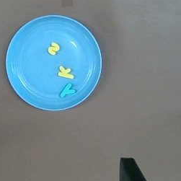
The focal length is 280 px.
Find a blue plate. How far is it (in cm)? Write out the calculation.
Location: (22, 63)
Edges: (5, 63), (102, 63)
Span in pixels = 102 − 5 = 97 px
True span ≈ 20.0 cm
Depth = focal length × true span ÷ span in pixels = 280 × 20.0 ÷ 97 = 57.7 cm
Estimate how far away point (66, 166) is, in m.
0.613
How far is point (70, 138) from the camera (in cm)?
60.9
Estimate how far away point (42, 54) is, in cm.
59.3
